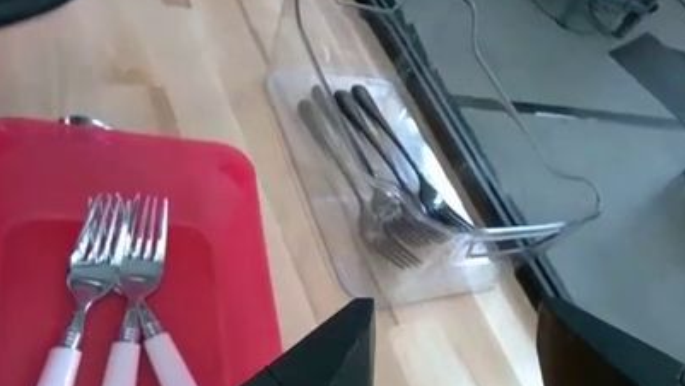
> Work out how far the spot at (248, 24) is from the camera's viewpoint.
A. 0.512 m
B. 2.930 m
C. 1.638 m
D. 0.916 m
A. 0.512 m
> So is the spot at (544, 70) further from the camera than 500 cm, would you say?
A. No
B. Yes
A. No
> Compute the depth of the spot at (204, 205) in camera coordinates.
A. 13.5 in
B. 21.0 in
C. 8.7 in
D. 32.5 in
A. 13.5 in
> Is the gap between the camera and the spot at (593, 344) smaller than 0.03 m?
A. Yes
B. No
B. No
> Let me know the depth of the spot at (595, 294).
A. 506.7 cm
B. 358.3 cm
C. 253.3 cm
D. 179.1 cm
D. 179.1 cm
